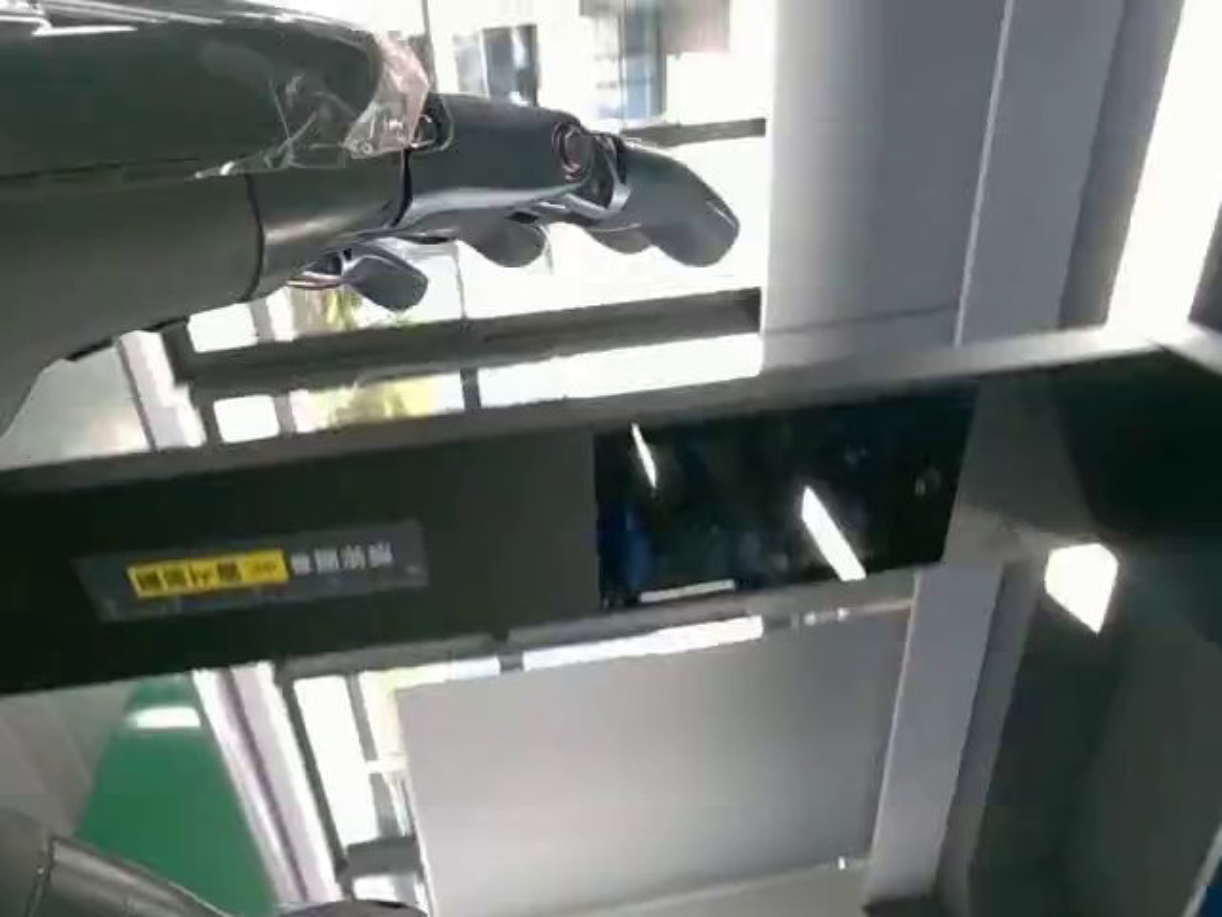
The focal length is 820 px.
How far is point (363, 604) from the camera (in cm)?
52.2
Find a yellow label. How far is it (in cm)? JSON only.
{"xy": [231, 572], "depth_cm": 50.4}
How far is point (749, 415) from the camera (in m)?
0.474
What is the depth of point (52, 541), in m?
0.486
